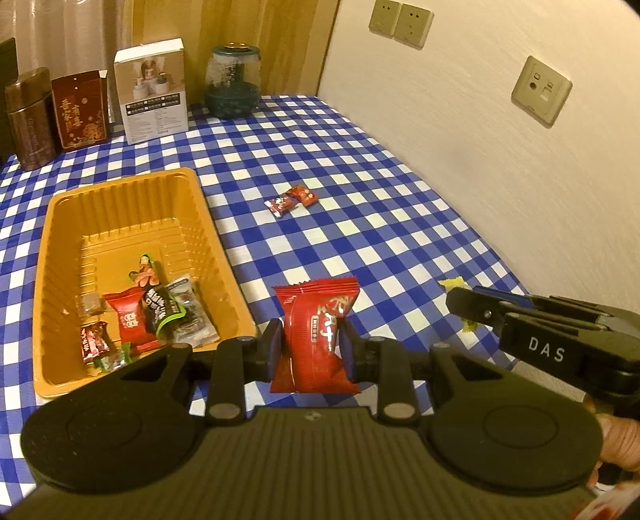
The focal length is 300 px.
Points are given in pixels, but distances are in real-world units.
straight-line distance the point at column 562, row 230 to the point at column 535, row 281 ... 11 cm
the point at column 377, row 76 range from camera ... 60 cm
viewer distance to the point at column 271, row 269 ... 37 cm
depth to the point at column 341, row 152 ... 59 cm
